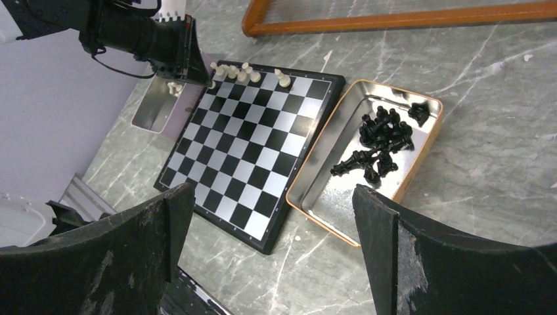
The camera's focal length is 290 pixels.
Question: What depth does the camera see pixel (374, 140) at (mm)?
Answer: The depth is 374 mm.

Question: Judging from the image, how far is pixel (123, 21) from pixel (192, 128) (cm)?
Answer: Somewhere around 22 cm.

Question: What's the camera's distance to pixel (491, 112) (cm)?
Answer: The depth is 33 cm.

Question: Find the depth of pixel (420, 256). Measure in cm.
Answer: Somewhere near 8 cm.

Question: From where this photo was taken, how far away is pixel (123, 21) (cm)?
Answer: Maybe 37 cm.

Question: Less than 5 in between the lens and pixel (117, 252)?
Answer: Yes.

